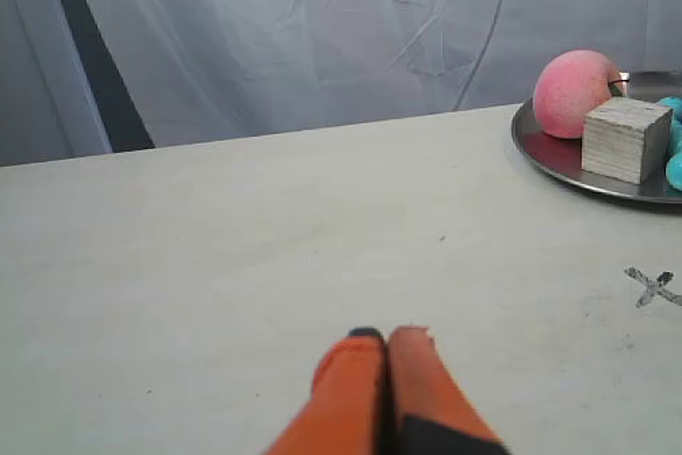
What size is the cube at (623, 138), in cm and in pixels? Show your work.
Actual size ≈ 6.1 cm
Endpoints: (584, 130), (666, 148)
Apparent size = √((666 − 584)² + (148 − 130)²) = 84 px
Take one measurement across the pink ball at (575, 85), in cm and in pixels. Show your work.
Actual size ≈ 7.7 cm
Endpoints: (543, 128), (599, 53)
Apparent size = √((599 − 543)² + (128 − 53)²) = 94 px
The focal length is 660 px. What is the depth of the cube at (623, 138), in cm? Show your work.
Distance = focal length × actual size ÷ apparent size = 660 × 6.1 ÷ 84 = 47.9 cm
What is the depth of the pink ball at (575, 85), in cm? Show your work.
Distance = focal length × actual size ÷ apparent size = 660 × 7.7 ÷ 94 = 54.1 cm
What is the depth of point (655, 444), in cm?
30.8
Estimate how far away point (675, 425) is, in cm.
31.6
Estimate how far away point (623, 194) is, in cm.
47.8
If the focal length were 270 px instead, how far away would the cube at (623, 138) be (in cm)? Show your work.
Distance = focal length × actual size ÷ apparent size = 270 × 6.1 ÷ 84 = 19.6 cm
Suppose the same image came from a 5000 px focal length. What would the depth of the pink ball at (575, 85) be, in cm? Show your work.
Distance = focal length × actual size ÷ apparent size = 5000 × 7.7 ÷ 94 = 409.6 cm
